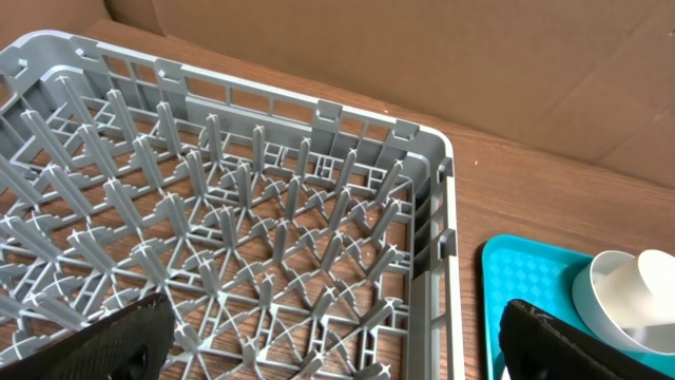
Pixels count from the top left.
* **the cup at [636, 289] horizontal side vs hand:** right
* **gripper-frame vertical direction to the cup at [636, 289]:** down
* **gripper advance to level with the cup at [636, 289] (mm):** 213
